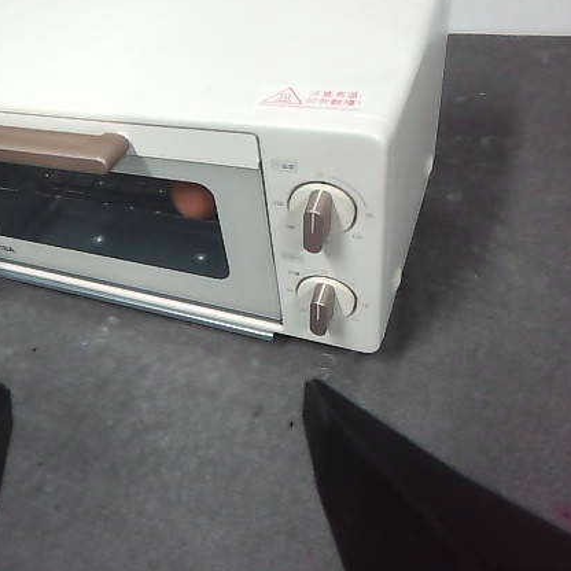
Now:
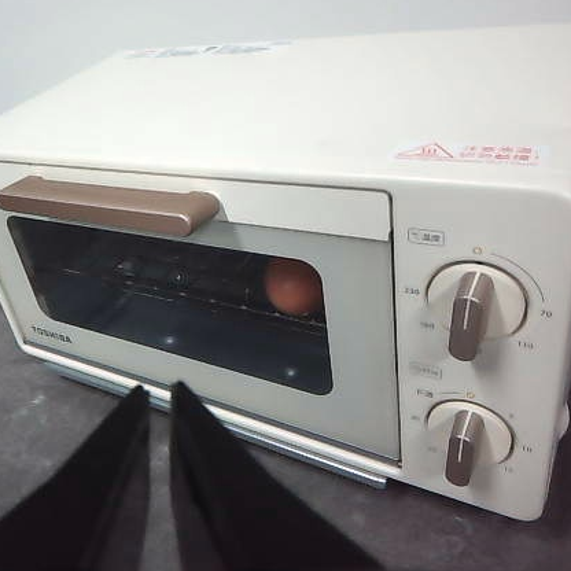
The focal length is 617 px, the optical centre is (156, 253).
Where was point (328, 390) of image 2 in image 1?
[226, 275]
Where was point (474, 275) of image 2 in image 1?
[318, 192]
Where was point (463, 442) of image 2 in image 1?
[319, 306]
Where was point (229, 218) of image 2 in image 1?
[138, 153]
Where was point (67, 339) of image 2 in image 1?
[10, 249]
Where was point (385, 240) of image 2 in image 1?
[256, 168]
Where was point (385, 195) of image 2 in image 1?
[253, 136]
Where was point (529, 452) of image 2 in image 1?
[366, 307]
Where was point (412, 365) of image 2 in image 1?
[283, 254]
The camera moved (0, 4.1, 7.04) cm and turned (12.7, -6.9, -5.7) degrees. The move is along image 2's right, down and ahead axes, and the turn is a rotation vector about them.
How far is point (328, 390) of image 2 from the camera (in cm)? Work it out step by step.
In image 1: (226, 275)
Lens distortion: small
Without the rotation = (226, 275) rotated by (-12.7, 6.9, 5.7) degrees = (297, 429)
Parallax in y = 429 - 390 = 39 px
Pixels from centre = 429 - 253 = 176 px
Depth = (focal length · move down - pixels from centre · move ahead) / parallax = (617 · 4.1 - 176 · 7.04) / 39 = (2529.7 - 1239.04) / 39 = 1290.66 / 39 = 33.1 cm
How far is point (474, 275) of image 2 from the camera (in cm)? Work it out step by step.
In image 1: (318, 192)
Lens distortion: small
Without the rotation = (318, 192) rotated by (-12.7, 6.9, 5.7) degrees = (400, 351)
Parallax in y = 351 - 275 = 76 px
Pixels from centre = 351 - 253 = 98 px
Depth = (focal length · move down - pixels from centre · move ahead) / parallax = (617 · 4.1 - 98 · 7.04) / 76 = (2529.7 - 689.92) / 76 = 1839.78 / 76 = 24.2 cm
